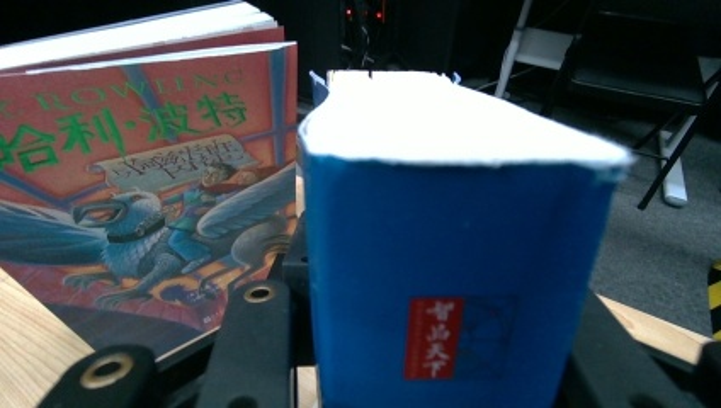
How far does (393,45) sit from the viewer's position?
6.167ft

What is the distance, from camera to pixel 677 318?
1063 millimetres

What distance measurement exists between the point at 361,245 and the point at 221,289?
0.286 metres

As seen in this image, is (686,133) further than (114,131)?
Yes

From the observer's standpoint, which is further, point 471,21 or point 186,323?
point 471,21

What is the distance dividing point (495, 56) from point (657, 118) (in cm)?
83.6

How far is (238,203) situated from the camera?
0.851ft

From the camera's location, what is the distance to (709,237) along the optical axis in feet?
4.223

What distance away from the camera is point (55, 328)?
319 mm

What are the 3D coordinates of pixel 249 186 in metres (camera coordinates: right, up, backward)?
(-0.076, 0.012, -0.252)

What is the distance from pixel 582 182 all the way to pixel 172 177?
21.8 cm

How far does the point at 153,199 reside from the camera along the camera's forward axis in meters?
0.220

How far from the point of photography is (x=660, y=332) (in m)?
0.324

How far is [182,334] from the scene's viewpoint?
0.305m

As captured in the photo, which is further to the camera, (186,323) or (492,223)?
(186,323)

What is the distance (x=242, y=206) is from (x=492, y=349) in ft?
0.758

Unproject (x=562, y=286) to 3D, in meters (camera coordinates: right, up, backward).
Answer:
(0.030, -0.012, -0.055)
